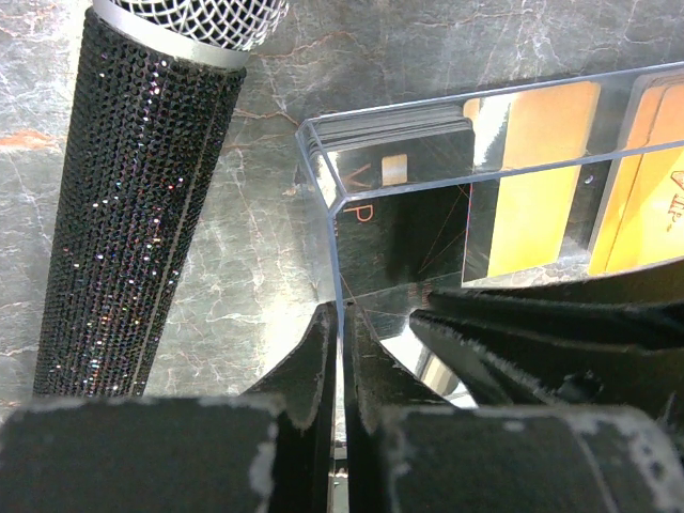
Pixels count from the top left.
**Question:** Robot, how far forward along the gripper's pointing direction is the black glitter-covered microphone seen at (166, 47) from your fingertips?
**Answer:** 0.8 inches.

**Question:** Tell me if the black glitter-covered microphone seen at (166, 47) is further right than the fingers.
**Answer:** nope

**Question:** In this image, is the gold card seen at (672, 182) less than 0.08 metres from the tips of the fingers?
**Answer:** nope

